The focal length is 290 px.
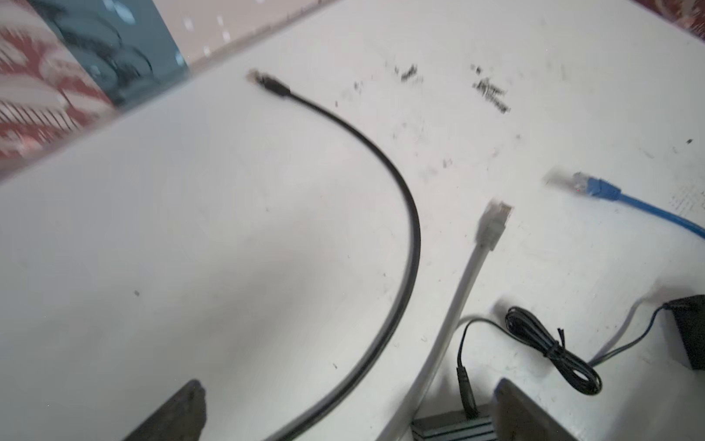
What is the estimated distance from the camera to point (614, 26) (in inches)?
15.36

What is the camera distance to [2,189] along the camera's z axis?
0.250m

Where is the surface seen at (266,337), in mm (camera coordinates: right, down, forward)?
(-63, 81, 215)

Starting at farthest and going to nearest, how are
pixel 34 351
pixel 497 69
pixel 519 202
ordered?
pixel 497 69
pixel 519 202
pixel 34 351

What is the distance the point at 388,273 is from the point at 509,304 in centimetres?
9.9

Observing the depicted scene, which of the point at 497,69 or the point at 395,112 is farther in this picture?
the point at 497,69

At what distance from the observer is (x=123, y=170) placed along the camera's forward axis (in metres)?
0.264

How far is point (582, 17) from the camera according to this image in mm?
394

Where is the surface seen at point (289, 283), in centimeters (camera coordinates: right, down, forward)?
(-5.0, 4.7, 23.2)

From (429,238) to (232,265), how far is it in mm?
165

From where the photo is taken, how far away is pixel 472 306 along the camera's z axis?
23.3 cm

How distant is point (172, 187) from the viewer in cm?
26.0

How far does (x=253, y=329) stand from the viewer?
0.217 meters

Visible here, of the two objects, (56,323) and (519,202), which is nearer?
(56,323)

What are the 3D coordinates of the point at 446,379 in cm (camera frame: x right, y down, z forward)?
(6.8, 10.7, 21.1)

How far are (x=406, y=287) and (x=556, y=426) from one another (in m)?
0.162

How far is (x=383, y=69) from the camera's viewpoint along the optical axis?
1.097 ft

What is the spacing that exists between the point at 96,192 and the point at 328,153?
0.678 feet

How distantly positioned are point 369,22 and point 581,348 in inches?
14.96

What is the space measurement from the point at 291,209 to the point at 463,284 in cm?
15.6

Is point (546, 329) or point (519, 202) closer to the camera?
point (546, 329)

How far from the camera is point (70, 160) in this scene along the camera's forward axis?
10.44 inches

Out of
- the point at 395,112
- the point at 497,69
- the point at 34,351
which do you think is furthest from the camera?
the point at 497,69
